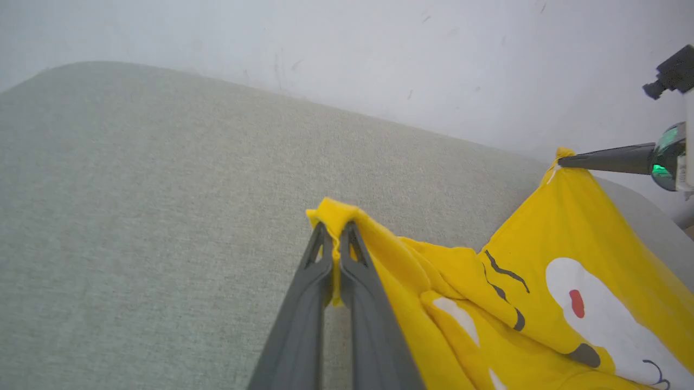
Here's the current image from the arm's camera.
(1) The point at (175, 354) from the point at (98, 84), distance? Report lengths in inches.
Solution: 13.7 inches
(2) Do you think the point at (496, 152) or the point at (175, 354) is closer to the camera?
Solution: the point at (175, 354)
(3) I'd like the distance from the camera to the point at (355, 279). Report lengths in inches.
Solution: 2.9 inches
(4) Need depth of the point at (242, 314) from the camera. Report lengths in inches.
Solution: 6.6 inches
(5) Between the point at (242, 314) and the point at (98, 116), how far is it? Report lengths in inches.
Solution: 10.6 inches
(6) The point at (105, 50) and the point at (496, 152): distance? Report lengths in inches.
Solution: 29.0 inches
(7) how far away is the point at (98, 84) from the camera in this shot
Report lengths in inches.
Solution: 12.6 inches
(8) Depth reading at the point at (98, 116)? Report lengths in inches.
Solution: 10.7 inches
